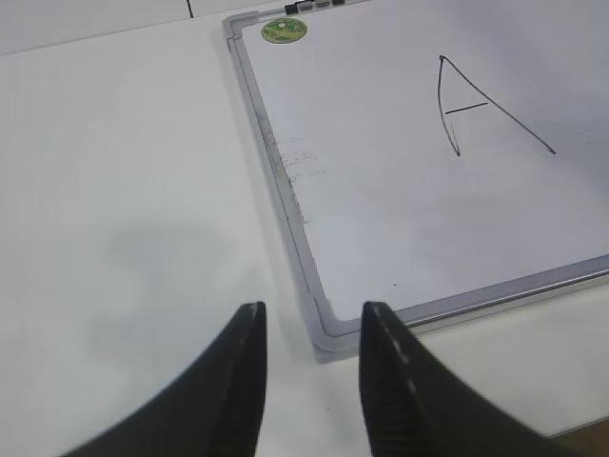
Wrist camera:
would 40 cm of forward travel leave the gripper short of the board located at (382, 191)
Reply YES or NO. NO
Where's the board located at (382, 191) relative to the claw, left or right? Right
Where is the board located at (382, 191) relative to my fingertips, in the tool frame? 6.1 cm to the right, 4.9 cm down, 27.5 cm forward
